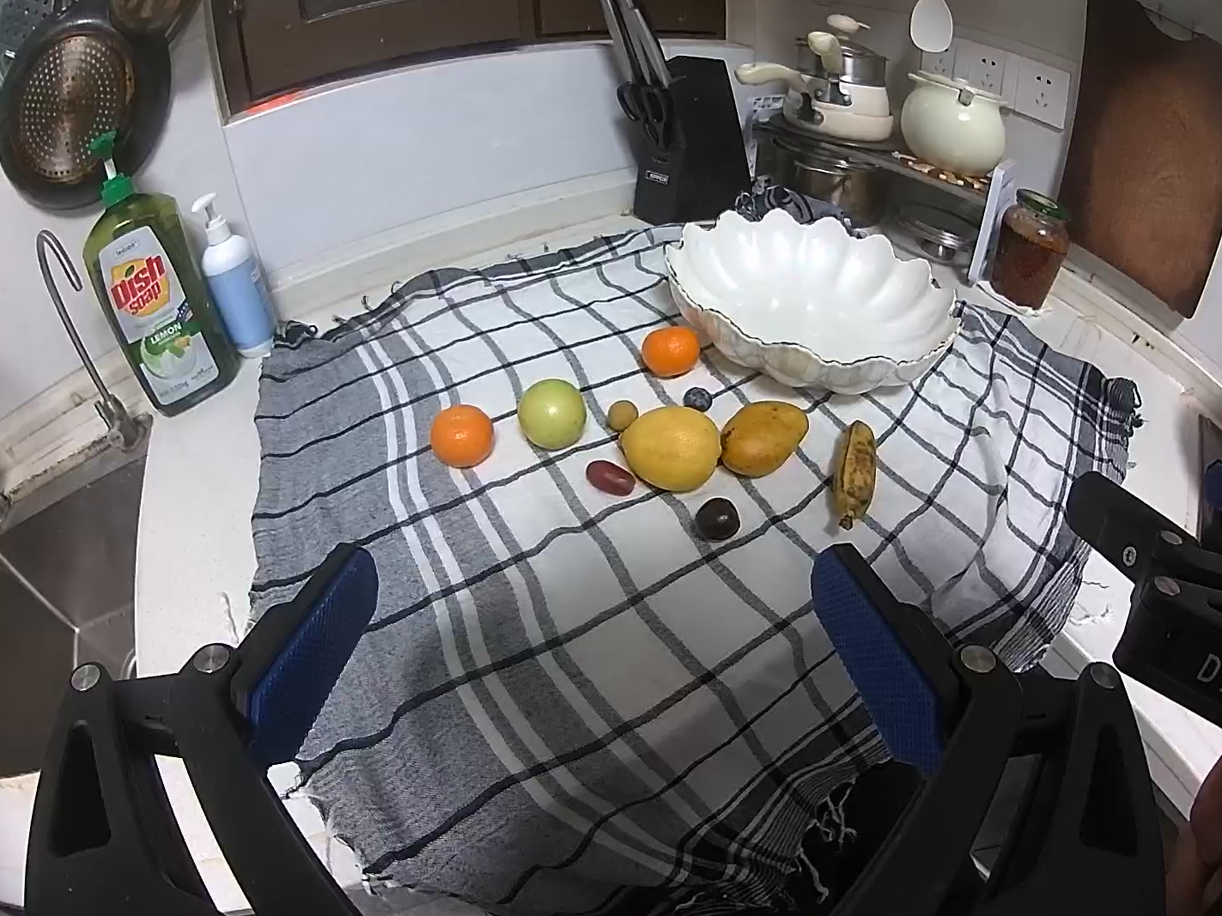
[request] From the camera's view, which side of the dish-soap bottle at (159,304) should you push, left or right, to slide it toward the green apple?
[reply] left
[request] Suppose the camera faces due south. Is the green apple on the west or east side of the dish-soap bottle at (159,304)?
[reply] west
